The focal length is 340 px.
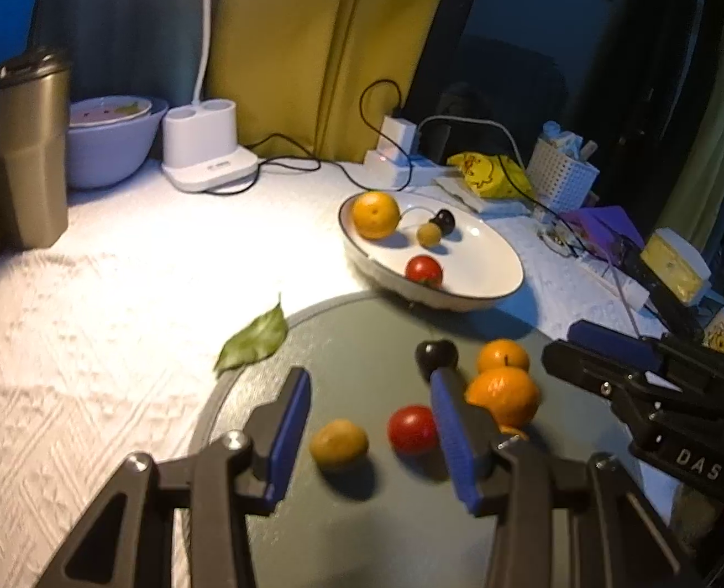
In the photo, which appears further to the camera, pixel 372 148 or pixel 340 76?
pixel 372 148

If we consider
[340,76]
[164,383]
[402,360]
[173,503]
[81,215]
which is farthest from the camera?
[340,76]

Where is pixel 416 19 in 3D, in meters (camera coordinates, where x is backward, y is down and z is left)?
(-0.309, -0.336, -0.065)

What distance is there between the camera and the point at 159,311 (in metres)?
0.195

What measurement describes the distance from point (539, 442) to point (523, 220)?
376 mm

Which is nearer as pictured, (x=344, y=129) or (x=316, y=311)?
(x=316, y=311)

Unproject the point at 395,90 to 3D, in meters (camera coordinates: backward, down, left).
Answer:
(-0.400, -0.276, -0.045)

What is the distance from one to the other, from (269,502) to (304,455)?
3.84 inches

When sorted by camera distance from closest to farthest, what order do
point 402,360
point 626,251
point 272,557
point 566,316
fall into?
1. point 272,557
2. point 402,360
3. point 566,316
4. point 626,251

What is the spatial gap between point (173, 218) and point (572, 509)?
336 millimetres

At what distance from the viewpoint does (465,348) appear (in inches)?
9.42

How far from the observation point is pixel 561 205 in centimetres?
50.7

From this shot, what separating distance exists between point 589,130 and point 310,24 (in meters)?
0.900

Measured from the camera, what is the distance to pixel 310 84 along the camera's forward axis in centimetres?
36.1

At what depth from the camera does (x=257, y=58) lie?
12.43 inches

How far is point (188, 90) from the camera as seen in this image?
300 millimetres

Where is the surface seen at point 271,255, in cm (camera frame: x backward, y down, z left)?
(-27.0, -3.2, 7.4)

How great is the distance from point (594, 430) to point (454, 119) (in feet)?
1.366

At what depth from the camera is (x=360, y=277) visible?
276 millimetres

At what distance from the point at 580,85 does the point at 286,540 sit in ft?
3.354

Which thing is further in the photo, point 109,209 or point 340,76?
point 340,76

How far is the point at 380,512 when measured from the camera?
0.461 ft

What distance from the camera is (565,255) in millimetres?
418
